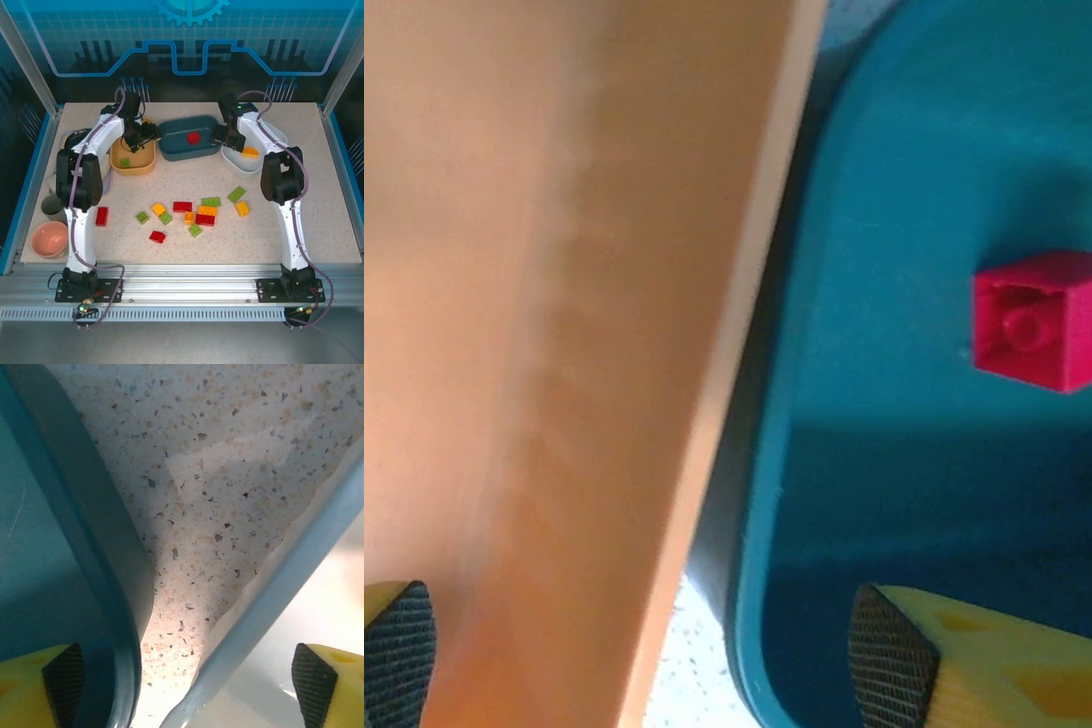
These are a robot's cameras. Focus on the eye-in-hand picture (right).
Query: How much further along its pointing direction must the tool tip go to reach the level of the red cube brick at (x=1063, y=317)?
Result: I'd say 10.6 centimetres.
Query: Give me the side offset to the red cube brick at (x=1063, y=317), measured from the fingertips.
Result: Something like 11.7 centimetres to the right.
